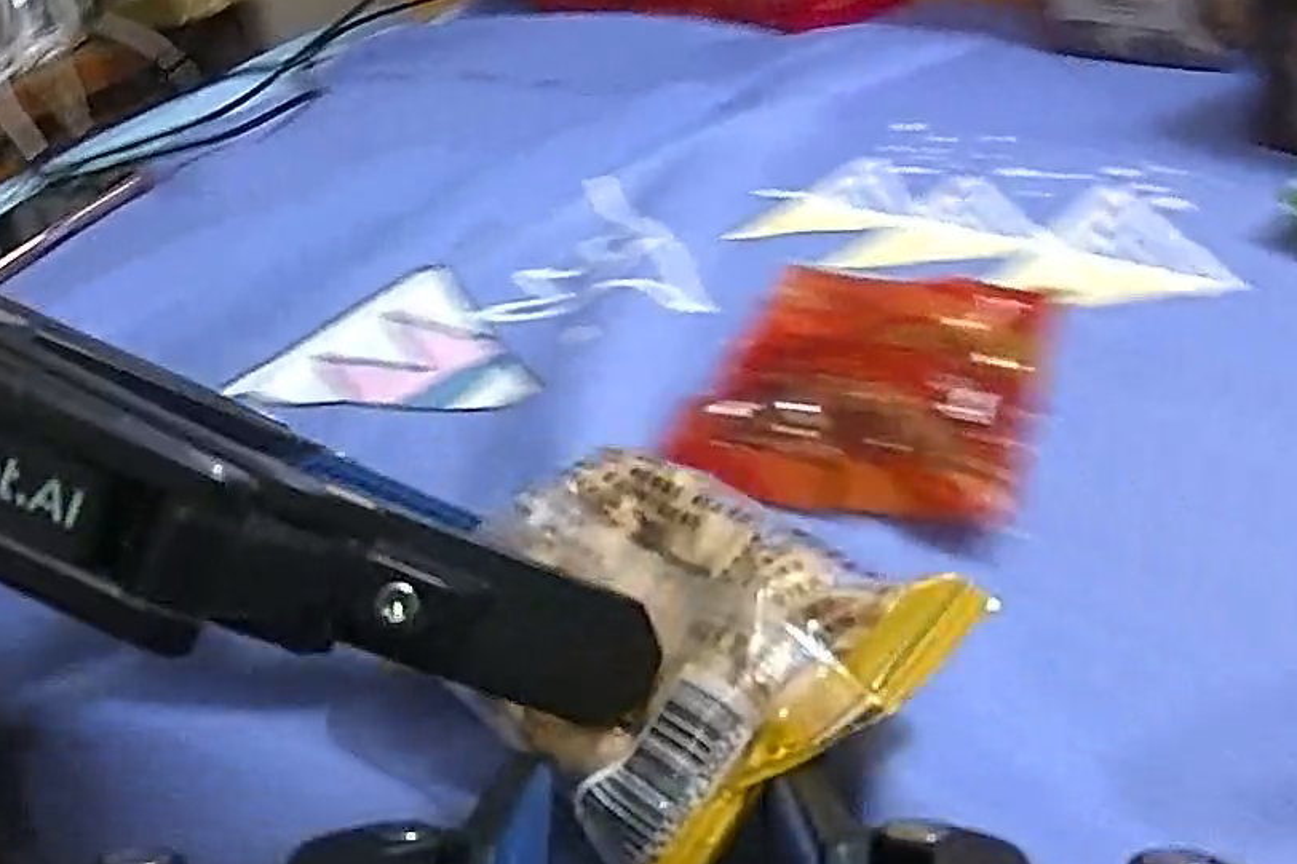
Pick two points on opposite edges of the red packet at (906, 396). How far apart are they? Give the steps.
True span ≈ 6.7 cm
Edges: (721, 378), (1031, 409)
Apparent span = √((1031 − 721)² + (409 − 378)²) = 312 px
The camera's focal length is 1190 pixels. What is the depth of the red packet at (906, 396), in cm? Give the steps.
Depth = focal length × true span / apparent span = 1190 × 6.7 / 312 = 25.6 cm
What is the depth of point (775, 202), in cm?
35.4
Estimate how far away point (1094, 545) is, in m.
0.20
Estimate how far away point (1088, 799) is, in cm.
15.6
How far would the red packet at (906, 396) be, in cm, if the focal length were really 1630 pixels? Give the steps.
Depth = focal length × true span / apparent span = 1630 × 6.7 / 312 = 35.0 cm
